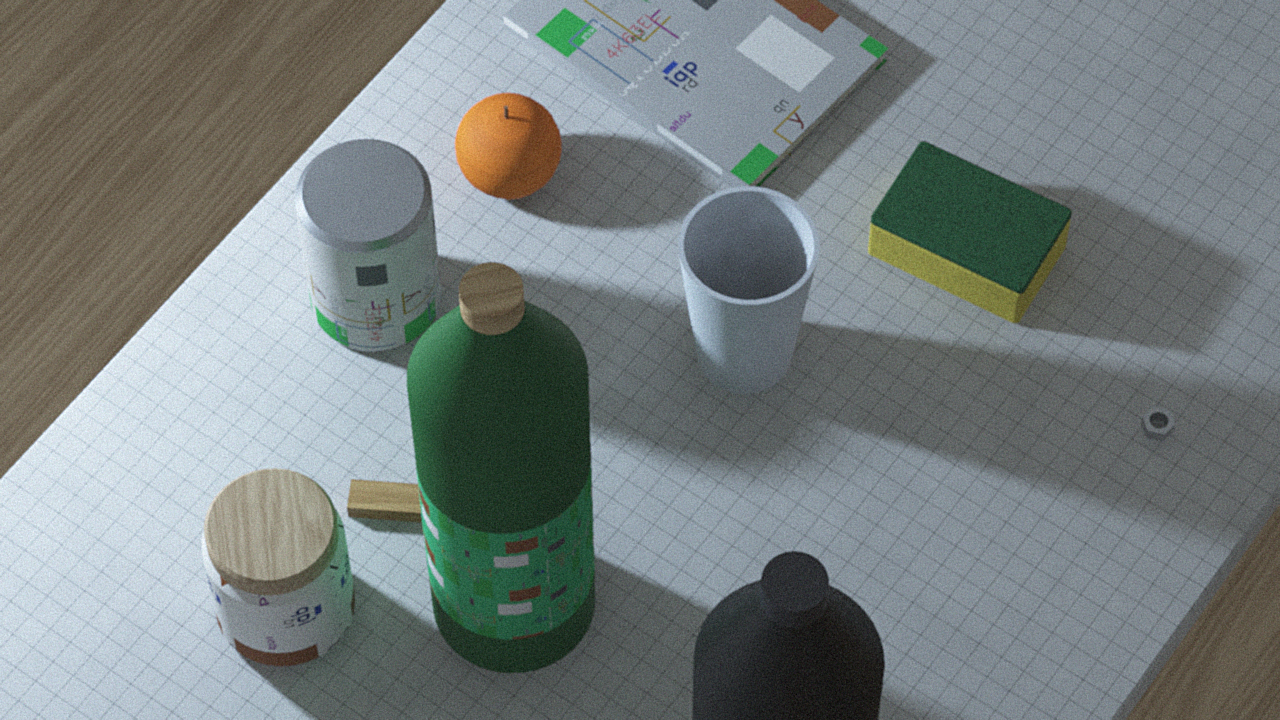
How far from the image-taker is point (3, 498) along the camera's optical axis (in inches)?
76.19

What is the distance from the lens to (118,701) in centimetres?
187.1

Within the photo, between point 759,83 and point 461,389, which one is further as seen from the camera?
point 759,83

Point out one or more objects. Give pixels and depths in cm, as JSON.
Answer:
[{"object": "sponge", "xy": [969, 231], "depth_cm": 197.8}, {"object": "block", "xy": [384, 500], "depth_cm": 192.1}]

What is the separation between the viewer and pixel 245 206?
3.027 m

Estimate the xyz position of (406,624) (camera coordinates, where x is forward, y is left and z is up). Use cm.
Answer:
(189.4, 12.5, -14.2)

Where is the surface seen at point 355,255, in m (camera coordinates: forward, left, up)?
(1.895, 0.152, 0.056)

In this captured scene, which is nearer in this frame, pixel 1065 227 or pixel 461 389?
pixel 461 389

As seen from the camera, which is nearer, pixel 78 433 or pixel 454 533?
pixel 454 533

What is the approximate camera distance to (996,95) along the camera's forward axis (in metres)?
2.074

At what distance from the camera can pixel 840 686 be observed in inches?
62.68

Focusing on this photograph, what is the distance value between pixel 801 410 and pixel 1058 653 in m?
0.201

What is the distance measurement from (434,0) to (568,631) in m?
1.367

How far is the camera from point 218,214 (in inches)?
119.03

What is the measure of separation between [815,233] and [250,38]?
4.340 feet

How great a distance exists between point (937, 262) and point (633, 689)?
30.5 centimetres

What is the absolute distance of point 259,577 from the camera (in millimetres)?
1803

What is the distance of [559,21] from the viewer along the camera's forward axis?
2.087 meters
